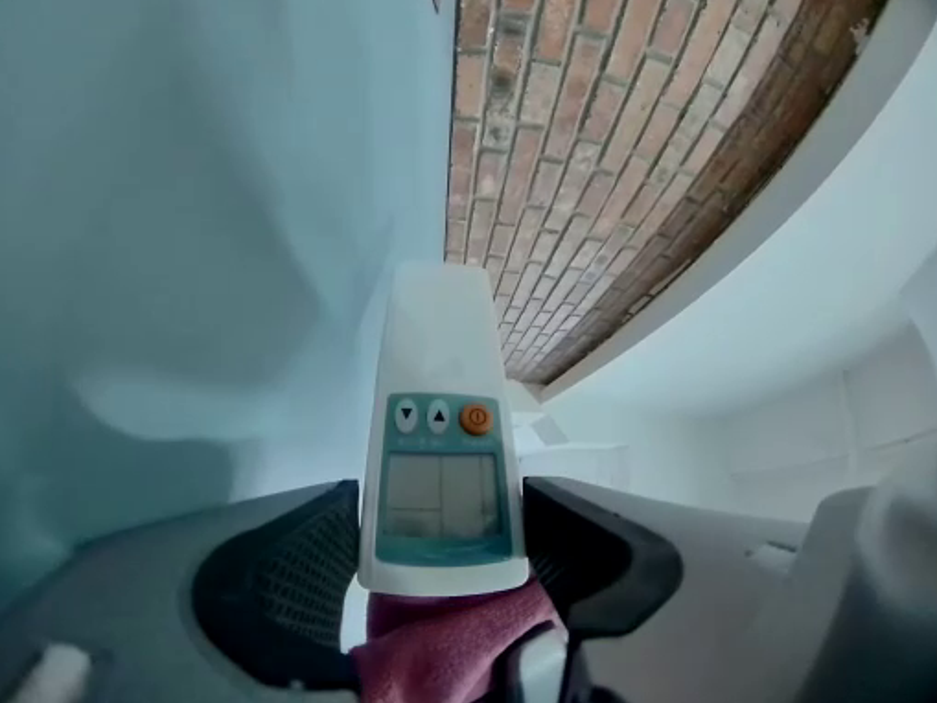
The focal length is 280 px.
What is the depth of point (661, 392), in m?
1.140
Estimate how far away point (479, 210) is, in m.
0.592
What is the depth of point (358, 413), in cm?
19.4
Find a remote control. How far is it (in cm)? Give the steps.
Position in the image: (439, 437)
Edges: (370, 439), (511, 424)
Apparent size = √((511 - 370)² + (439 - 424)²) = 142 px
True size ≈ 5.0 cm
Distance = focal length × true size / apparent size = 280 × 5.0 / 142 = 9.9 cm
